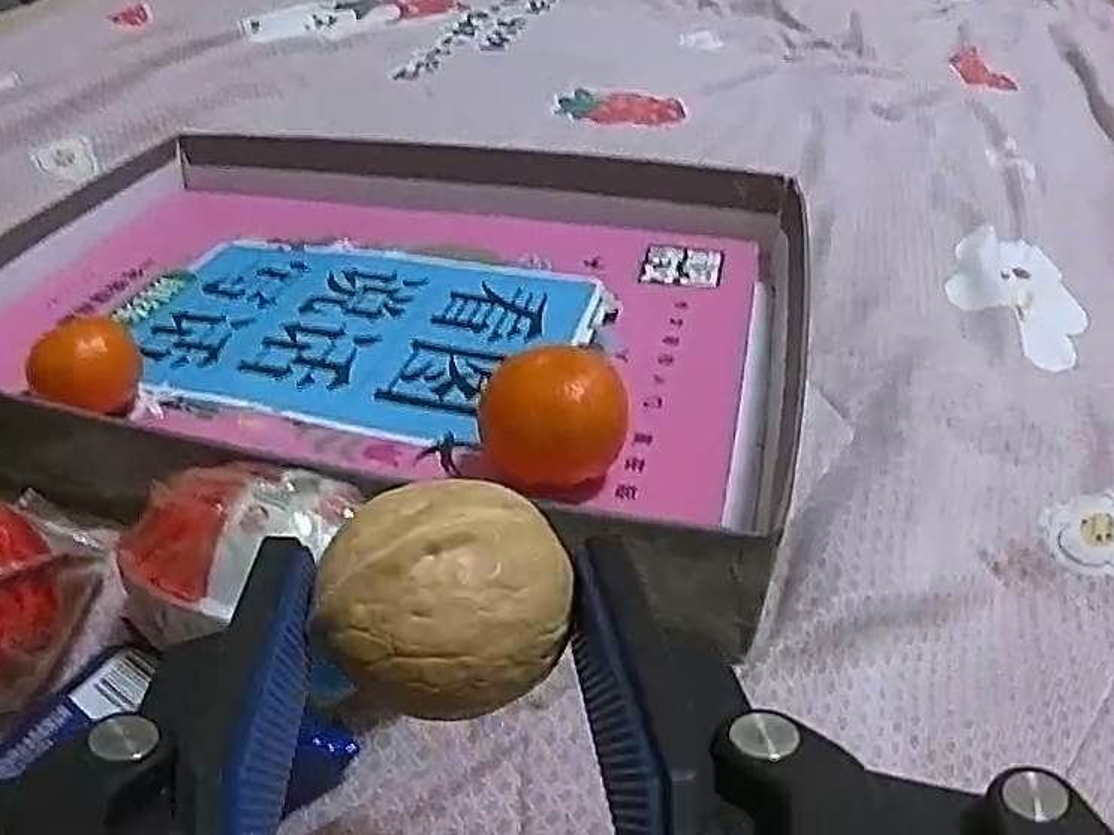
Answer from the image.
What depth would a depth sensor at the camera report for the pink book at x=428, y=313? Answer in a sentence. Answer: Looking through the camera, the pink book at x=428, y=313 is about 33.4cm away.
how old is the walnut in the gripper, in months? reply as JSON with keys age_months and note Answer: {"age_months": null, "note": "can't tell the walnut's age from a photo"}
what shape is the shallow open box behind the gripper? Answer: It's rectangular.
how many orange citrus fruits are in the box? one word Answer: Two
Would the walnut at x=443, y=578 go between two walls 2cm apart? Answer: no
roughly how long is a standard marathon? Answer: A marathon is about 42.2 km long.
Could you estimate how far the walnut at x=443, y=578 is from the camera? Answer in a sentence. Answer: In camera coordinates, the walnut at x=443, y=578 has a depth of 10.7cm.
